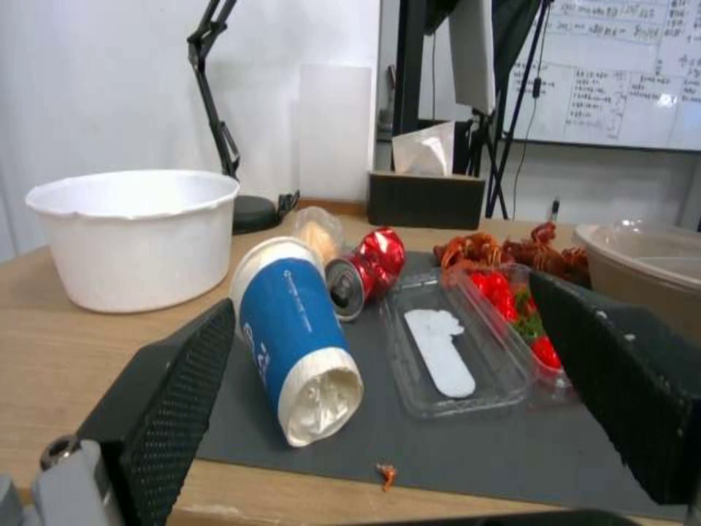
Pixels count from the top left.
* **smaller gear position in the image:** No smaller gear in view
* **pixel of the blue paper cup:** 296,337
